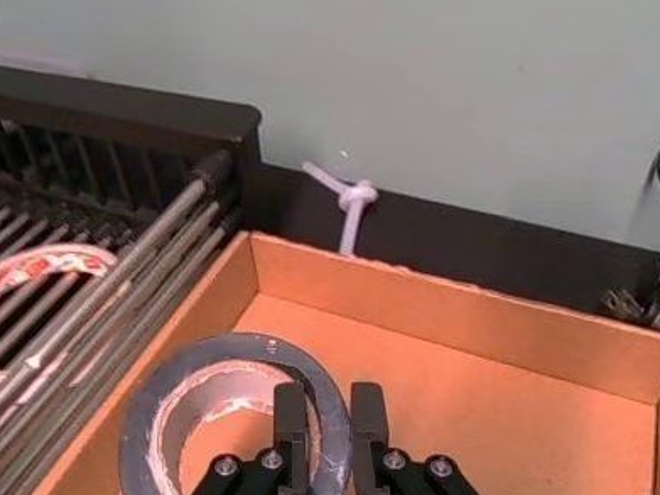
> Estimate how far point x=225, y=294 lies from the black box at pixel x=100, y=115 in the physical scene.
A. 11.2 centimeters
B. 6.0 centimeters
A
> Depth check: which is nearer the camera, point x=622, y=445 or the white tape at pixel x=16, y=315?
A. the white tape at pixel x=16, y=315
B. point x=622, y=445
B
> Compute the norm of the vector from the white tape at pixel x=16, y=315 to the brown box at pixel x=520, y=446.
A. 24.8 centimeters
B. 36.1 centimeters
A
